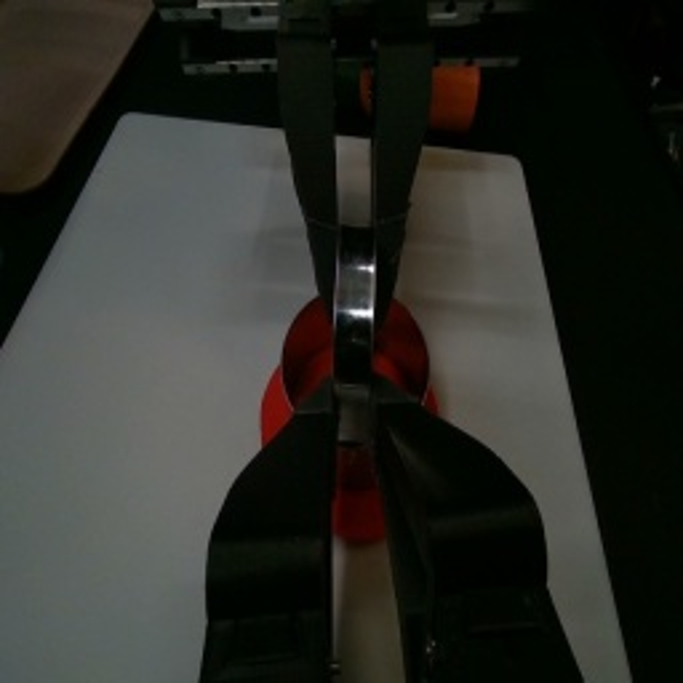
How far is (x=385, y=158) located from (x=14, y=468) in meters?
0.173

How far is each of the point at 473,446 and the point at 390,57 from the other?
0.112 m

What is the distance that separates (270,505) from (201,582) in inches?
3.61

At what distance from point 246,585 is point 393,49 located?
14.1 centimetres

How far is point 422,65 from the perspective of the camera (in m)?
0.151

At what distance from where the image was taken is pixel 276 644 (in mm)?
67

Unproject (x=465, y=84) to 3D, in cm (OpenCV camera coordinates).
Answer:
(7.5, -12.3, 25.7)

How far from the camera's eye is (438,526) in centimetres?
7.3

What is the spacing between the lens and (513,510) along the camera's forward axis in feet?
0.242

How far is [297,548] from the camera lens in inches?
2.80

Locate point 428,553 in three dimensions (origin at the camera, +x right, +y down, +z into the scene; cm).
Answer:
(1.5, 2.8, 7.6)

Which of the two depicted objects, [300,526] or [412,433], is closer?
[300,526]

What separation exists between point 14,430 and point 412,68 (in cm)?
19.3

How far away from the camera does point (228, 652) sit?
6.6 cm

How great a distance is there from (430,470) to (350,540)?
77mm

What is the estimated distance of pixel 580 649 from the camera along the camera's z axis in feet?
0.486

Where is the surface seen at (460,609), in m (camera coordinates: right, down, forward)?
(0.020, 0.033, 0.070)

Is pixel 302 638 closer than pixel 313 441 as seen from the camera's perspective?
Yes

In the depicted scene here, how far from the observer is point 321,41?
5.93 inches

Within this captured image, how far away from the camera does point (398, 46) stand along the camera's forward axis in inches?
5.91

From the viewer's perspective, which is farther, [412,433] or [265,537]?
[412,433]
